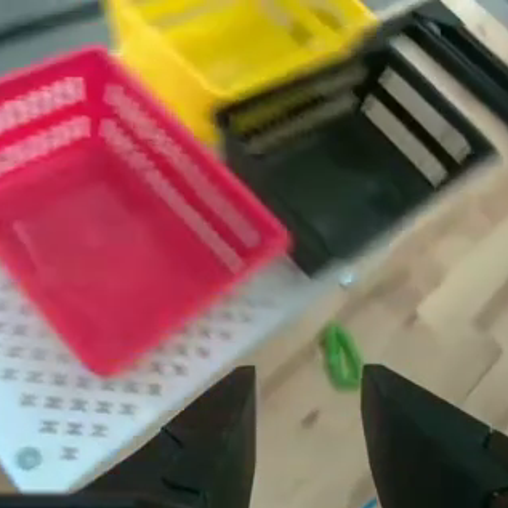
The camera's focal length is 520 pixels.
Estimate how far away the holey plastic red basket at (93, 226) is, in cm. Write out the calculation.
True size ≈ 15.7 cm
Opposite edges: (0, 78), (198, 313)
Size in pixels = sqrt((198 - 0)^2 + (313 - 78)^2) = 307 px
Distance = focal length * true size / size in pixels = 520 * 15.7 / 307 = 26.6 cm
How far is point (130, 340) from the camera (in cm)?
26.6
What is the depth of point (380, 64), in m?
0.359
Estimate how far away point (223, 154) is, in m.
0.291
